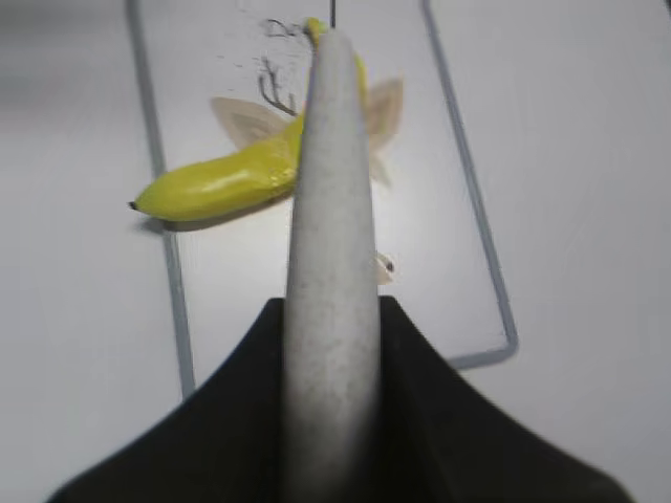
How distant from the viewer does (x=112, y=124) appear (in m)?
0.345

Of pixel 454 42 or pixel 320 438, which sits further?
pixel 454 42

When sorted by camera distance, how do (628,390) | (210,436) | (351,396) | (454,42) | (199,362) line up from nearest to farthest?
(210,436) → (351,396) → (199,362) → (628,390) → (454,42)

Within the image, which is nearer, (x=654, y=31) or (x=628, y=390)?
(x=628, y=390)

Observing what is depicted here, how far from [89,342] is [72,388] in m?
0.028

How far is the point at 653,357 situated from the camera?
353 millimetres

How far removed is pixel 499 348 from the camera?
13.36 inches

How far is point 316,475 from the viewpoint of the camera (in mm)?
86

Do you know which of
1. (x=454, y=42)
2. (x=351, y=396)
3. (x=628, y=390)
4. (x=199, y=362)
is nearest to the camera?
(x=351, y=396)

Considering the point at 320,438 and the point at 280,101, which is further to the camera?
the point at 280,101

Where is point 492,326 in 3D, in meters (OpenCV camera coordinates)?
(0.102, 0.062, 0.342)

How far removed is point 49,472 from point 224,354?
0.116 meters

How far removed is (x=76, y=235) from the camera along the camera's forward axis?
12.90 inches

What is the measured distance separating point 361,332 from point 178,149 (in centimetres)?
28.1

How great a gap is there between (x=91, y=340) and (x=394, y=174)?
0.725 feet

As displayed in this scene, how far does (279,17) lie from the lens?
372 mm

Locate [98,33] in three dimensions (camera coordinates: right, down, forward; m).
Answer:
(-0.165, -0.137, 0.357)

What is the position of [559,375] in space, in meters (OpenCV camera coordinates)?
(0.147, 0.095, 0.343)

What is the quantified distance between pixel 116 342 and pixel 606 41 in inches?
16.35

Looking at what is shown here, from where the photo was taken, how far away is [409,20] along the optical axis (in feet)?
1.266

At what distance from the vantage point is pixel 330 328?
94 mm

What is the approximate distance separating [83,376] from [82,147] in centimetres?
14.6

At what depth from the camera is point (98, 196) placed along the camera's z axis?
0.334 meters
